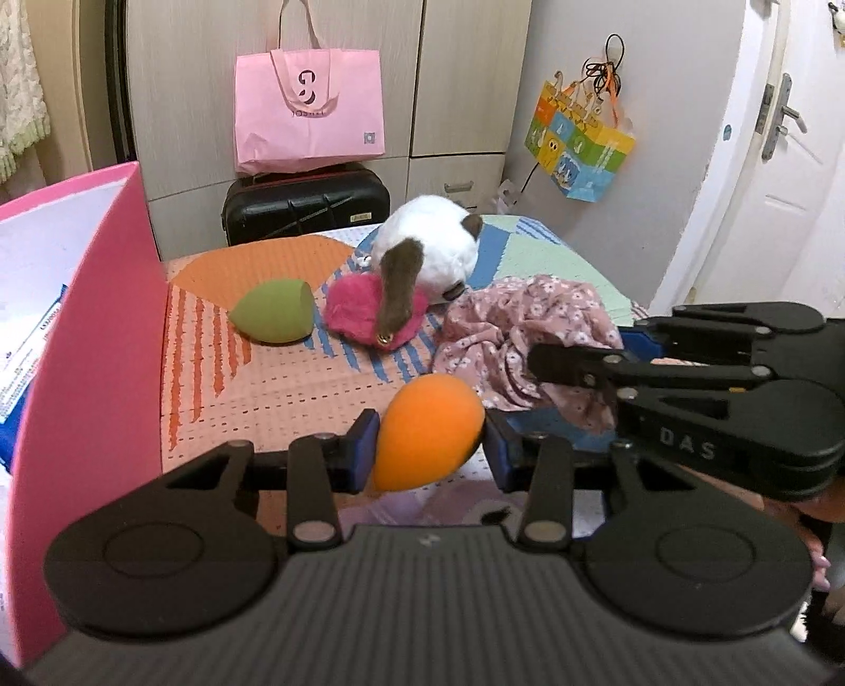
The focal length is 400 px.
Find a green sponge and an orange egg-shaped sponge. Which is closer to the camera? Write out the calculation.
Green sponge: at (275, 312), depth: about 22.5 cm
Orange egg-shaped sponge: at (425, 436), depth: about 13.3 cm
Depths: 13.3 < 22.5
Answer: orange egg-shaped sponge
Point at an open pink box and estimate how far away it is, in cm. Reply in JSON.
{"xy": [101, 327], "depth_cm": 12.3}
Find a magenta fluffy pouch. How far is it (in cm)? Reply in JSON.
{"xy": [365, 312], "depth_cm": 22.8}
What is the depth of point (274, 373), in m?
0.223
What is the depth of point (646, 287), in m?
0.816
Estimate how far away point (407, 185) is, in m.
1.075
